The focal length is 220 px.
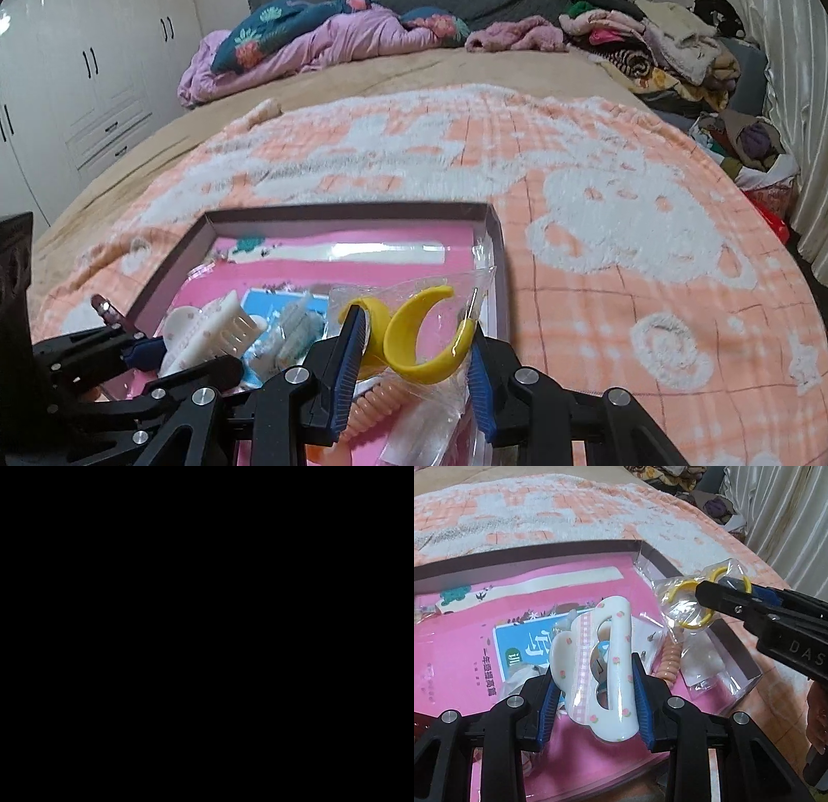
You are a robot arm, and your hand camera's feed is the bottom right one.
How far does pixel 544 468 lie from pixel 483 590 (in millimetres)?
748

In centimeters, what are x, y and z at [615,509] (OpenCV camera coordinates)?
(-0.6, -27.5, 44.2)

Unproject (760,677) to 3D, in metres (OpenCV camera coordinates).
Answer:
(0.131, 0.044, 0.176)

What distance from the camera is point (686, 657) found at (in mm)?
202

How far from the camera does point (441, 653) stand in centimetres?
14.3

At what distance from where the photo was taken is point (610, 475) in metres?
0.698

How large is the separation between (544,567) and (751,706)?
10.93 inches

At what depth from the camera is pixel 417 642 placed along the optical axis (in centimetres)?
13.8

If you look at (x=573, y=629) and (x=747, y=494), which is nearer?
(x=573, y=629)

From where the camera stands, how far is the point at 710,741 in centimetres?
7.0

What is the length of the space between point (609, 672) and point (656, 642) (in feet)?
0.364

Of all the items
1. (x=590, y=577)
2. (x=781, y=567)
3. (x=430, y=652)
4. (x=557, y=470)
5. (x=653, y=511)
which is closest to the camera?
(x=430, y=652)

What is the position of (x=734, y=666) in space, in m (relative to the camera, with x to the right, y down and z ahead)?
(0.116, 0.035, 0.204)

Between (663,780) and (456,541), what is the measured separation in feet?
1.213

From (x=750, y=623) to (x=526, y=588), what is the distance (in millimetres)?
207

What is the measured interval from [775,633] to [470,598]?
0.250 meters

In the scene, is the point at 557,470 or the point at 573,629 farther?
the point at 557,470

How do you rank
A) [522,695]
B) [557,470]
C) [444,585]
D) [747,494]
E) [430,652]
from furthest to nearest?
[747,494], [557,470], [444,585], [430,652], [522,695]

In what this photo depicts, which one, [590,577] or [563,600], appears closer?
[563,600]

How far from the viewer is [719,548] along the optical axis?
43.3 cm

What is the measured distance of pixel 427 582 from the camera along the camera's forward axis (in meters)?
0.163

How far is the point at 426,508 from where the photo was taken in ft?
0.933

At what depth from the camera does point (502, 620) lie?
0.182 meters
